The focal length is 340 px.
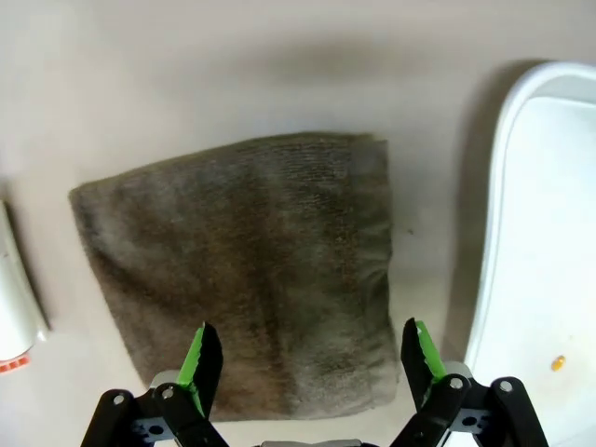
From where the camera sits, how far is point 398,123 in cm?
14.7

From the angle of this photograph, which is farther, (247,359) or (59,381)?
(59,381)

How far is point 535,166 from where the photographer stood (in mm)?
145

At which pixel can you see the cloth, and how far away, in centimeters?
(242, 261), 16.1 centimeters

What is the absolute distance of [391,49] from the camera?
13.6cm

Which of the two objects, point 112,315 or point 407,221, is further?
point 112,315

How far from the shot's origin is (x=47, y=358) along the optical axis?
0.220m

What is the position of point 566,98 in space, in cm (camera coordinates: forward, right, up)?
(12.9, 14.3, 7.0)

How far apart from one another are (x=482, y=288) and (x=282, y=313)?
100 millimetres

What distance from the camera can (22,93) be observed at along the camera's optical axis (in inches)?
5.85

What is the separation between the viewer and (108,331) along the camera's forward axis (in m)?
0.200

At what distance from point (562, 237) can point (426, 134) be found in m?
0.108

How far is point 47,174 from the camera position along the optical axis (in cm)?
16.5

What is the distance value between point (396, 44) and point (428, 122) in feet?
0.130

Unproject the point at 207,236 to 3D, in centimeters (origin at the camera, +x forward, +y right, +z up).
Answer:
(15.9, -4.3, -0.3)

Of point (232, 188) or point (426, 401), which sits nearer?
point (426, 401)

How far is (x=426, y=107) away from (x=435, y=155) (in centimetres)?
2.3

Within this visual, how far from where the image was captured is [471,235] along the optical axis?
163mm
